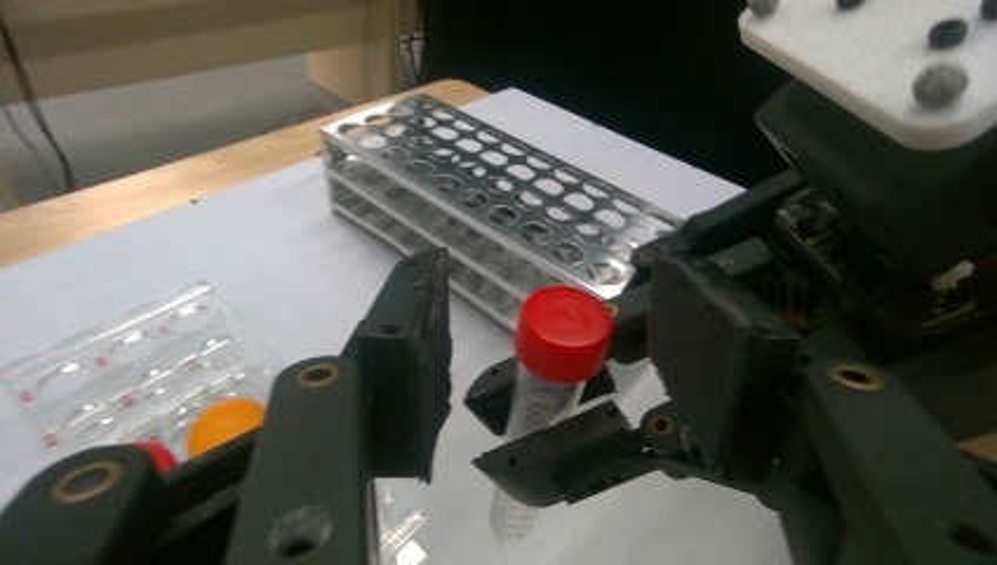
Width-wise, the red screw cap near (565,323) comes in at 0.020 meters.
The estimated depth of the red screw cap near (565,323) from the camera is 0.111 meters.
